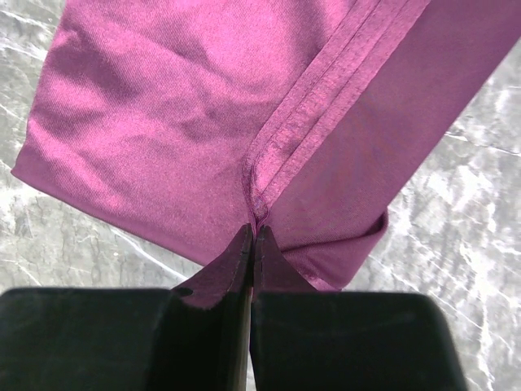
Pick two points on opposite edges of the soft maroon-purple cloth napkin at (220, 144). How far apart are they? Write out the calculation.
Actual size ≈ 19.8 cm
Edge pixels: (24, 144), (435, 144)
Size in pixels = 435 - 24 = 411 px
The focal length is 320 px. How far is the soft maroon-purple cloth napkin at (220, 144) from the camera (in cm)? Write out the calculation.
Distance = focal length × actual size / size in pixels = 320 × 19.8 / 411 = 15.4 cm
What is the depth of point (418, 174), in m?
0.171
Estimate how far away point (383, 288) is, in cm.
19.4
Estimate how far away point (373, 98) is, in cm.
14.8
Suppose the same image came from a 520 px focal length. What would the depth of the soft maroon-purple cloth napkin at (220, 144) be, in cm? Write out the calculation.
Distance = focal length × actual size / size in pixels = 520 × 19.8 / 411 = 25.1 cm
